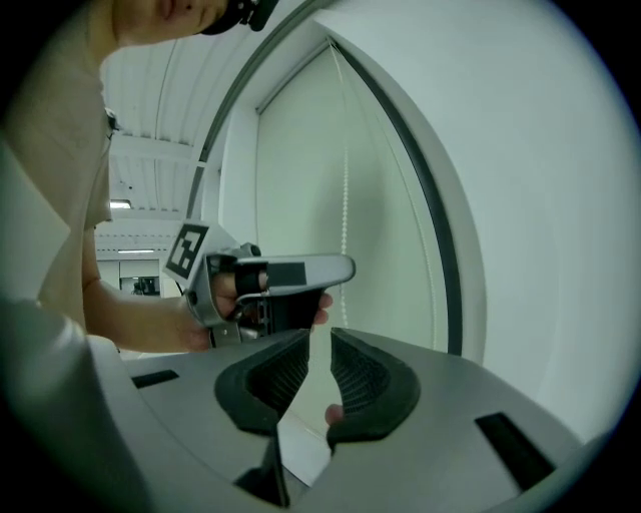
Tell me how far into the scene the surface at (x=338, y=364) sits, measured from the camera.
9.0 centimeters or so.

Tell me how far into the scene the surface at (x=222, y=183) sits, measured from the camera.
68.8 centimeters or so.

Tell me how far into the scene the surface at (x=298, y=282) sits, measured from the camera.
11.1 centimeters or so.

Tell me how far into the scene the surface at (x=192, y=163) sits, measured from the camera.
140.7 centimeters or so.

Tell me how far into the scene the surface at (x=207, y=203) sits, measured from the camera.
143.8 centimeters or so.

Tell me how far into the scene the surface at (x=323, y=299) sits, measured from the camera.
13.8 centimeters or so.

